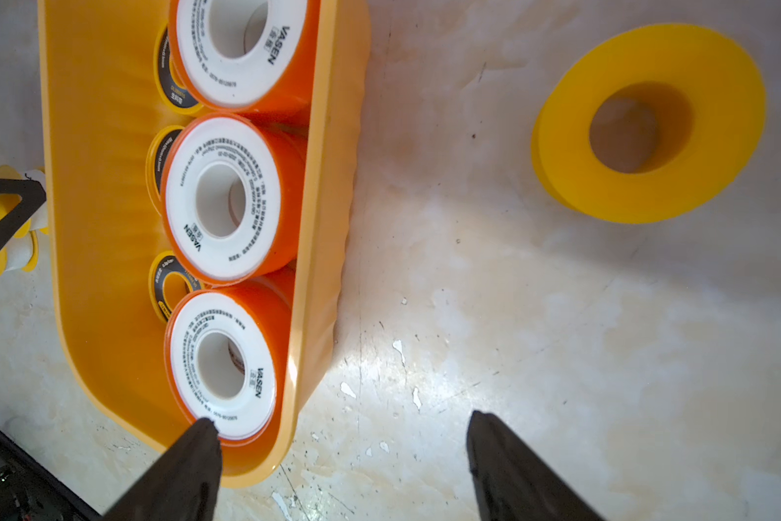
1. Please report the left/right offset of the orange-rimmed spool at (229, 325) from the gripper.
5.8 cm left
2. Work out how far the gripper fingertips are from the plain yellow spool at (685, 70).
14.7 cm
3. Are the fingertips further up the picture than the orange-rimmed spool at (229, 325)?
no
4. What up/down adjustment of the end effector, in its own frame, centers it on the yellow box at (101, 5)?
11.7 cm up
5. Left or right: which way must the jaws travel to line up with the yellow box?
left
